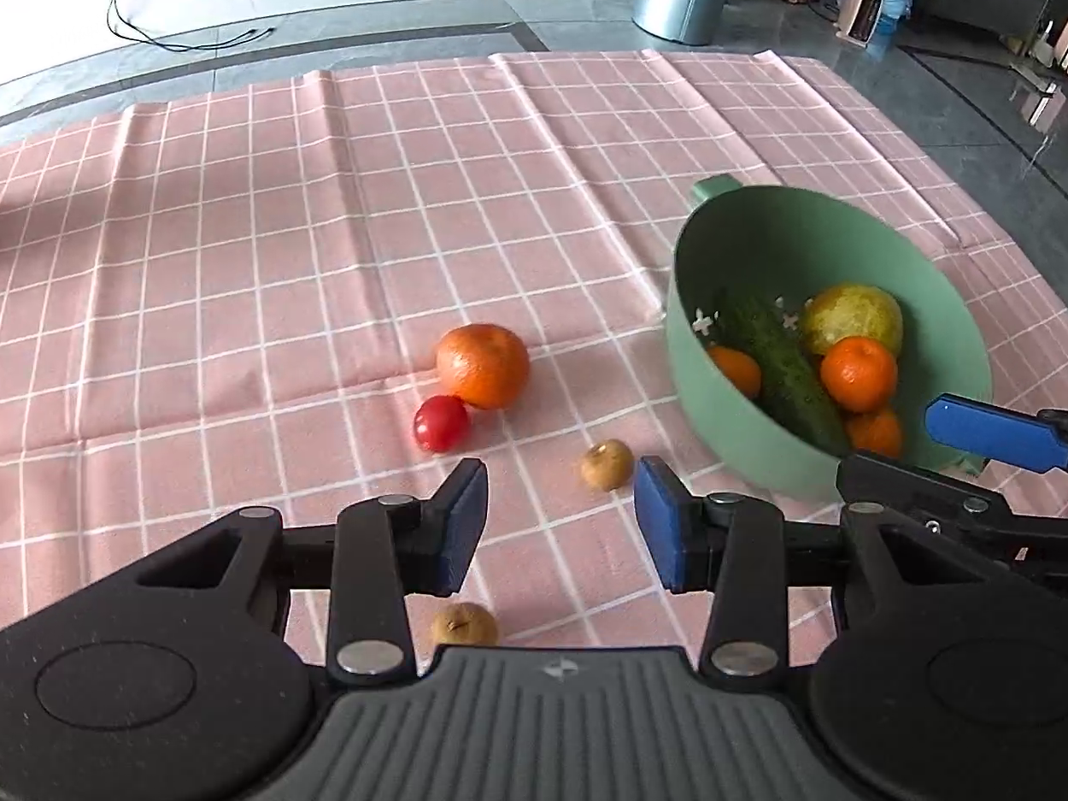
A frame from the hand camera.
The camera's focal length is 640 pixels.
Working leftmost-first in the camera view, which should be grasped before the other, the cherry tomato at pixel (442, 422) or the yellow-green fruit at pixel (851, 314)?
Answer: the cherry tomato
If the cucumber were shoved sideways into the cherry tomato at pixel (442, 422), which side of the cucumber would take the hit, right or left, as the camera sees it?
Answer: left
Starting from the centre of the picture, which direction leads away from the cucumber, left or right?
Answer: left
